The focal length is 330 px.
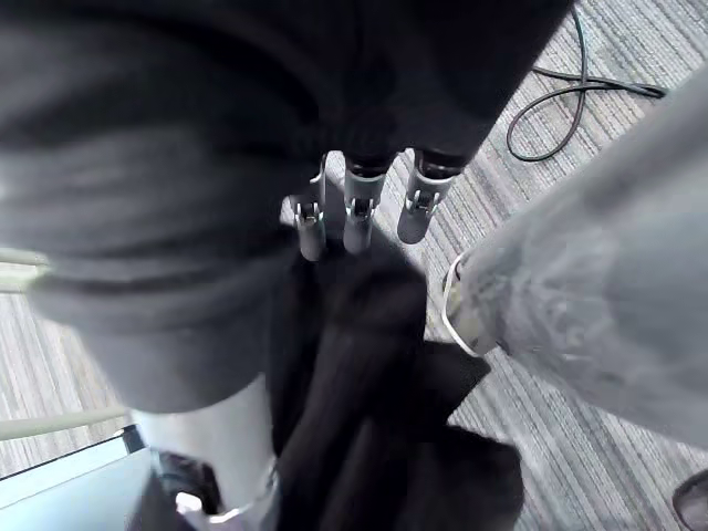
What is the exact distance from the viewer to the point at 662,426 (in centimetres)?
12.6

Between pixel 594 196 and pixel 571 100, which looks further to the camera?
pixel 571 100

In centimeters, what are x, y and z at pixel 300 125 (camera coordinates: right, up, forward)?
(-0.8, 2.6, 5.7)

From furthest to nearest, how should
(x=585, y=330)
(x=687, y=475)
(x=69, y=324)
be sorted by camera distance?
(x=687, y=475) > (x=585, y=330) > (x=69, y=324)

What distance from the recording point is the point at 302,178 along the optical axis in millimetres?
63

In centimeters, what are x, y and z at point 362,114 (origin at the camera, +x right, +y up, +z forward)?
(0.3, 3.3, 6.7)

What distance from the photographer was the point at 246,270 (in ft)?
0.18

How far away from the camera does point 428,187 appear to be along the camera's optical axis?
133mm

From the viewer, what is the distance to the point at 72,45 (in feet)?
0.11

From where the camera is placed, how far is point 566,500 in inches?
16.20

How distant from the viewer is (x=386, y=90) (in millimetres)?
62

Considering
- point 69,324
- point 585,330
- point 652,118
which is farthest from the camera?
point 585,330

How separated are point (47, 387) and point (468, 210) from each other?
113.8 centimetres

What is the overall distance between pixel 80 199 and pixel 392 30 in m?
0.05

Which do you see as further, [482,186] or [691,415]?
[482,186]

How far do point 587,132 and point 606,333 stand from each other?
39.0 centimetres

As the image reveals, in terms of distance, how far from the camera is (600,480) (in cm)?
39.6

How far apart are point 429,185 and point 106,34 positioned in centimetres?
11.3

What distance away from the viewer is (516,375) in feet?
1.43

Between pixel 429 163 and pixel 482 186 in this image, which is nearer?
pixel 429 163

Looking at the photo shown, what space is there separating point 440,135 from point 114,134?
0.07 m

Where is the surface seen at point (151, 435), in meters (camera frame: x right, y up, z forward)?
(-0.036, -0.029, 0.062)

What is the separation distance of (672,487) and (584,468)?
0.289 feet
